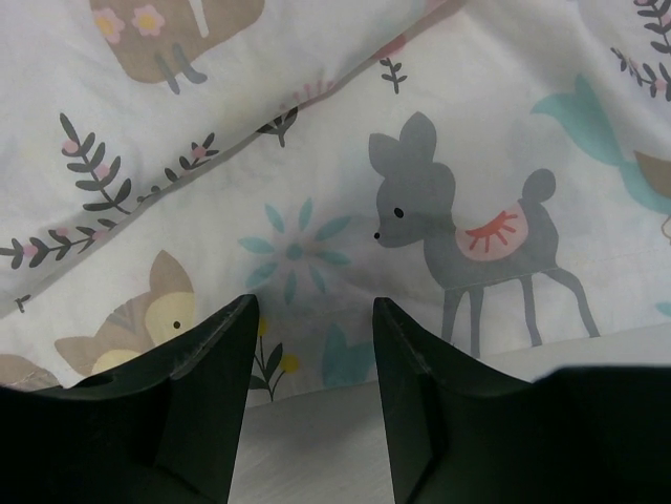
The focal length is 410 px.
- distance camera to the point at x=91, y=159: 141mm.
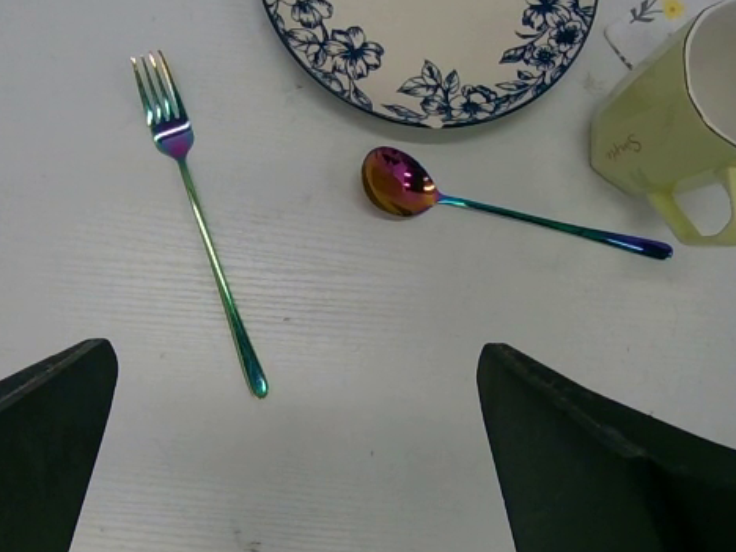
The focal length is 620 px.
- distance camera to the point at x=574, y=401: 105mm.
